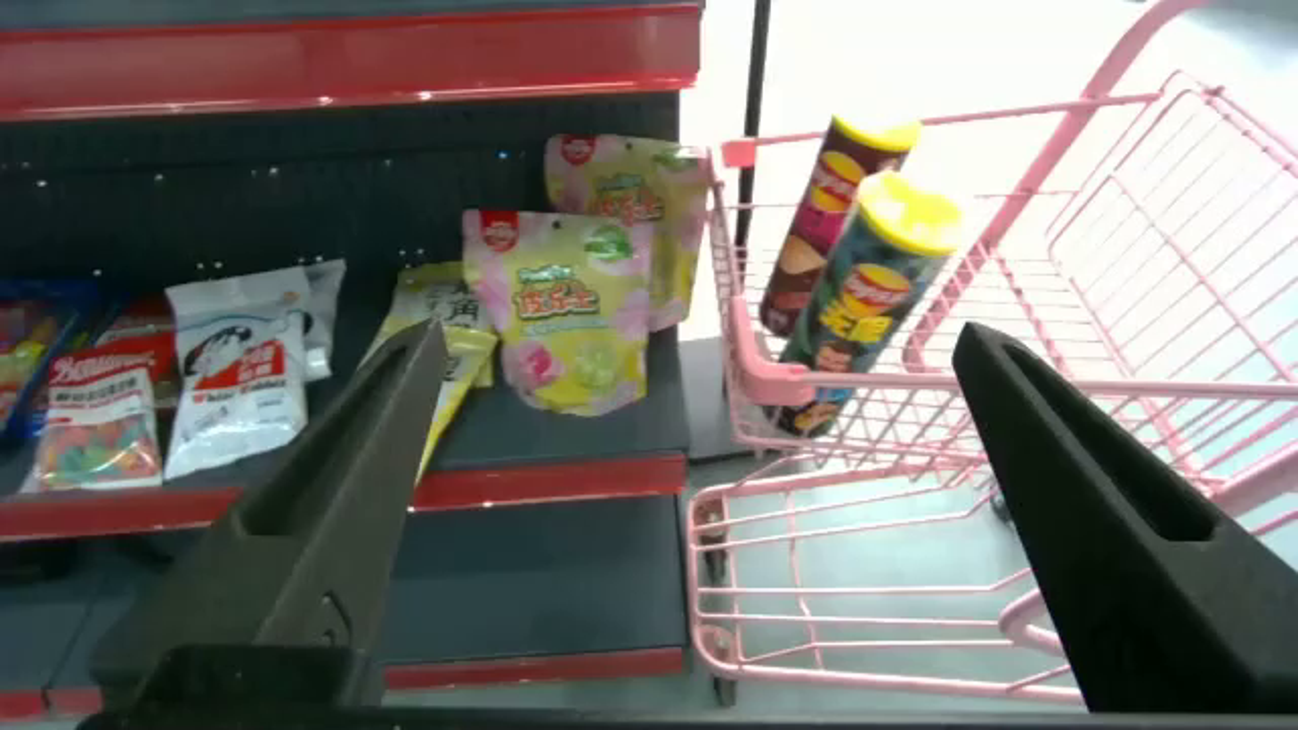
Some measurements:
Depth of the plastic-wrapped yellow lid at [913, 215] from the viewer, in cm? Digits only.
40
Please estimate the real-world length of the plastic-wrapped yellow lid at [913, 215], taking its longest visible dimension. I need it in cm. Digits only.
7
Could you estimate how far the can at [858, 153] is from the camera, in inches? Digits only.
19
